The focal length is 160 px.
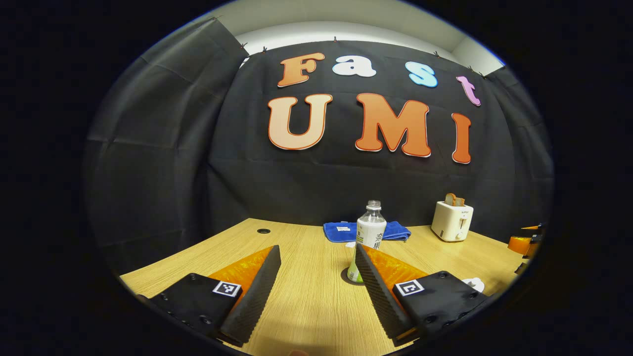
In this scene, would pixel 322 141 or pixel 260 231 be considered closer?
pixel 260 231

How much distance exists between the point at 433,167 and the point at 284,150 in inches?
28.88

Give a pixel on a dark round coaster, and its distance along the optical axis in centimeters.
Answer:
(344, 276), 32.4 centimeters

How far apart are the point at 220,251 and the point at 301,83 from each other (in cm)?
91.7

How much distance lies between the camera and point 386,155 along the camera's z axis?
64.9 cm

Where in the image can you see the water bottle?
(370, 232)

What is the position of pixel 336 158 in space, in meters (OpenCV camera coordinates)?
(0.079, -0.116, 0.684)

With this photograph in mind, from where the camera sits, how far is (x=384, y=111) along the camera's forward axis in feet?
2.02

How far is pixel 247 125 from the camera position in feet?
2.39

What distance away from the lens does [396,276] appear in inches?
3.21

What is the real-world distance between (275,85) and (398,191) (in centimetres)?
90.3

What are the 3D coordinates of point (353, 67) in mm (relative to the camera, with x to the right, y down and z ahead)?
(194, -714, 637)

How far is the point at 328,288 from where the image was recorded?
27.7cm

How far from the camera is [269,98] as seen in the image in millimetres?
716

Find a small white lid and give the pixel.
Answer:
[475,284]

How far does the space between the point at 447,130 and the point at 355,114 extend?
20.16 inches

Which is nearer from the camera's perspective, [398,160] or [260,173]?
[398,160]

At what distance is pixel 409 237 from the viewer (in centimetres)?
56.8

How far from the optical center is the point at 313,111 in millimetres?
673
